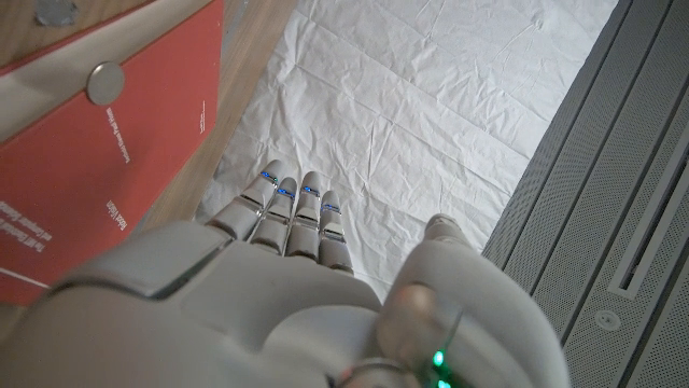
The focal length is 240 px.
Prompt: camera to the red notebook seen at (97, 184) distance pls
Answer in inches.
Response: 6.5 inches

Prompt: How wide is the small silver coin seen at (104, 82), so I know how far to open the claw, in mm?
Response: 24 millimeters

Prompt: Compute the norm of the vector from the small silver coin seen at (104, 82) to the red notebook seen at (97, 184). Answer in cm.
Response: 7.2 centimeters

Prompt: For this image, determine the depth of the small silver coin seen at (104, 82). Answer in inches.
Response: 5.2 inches

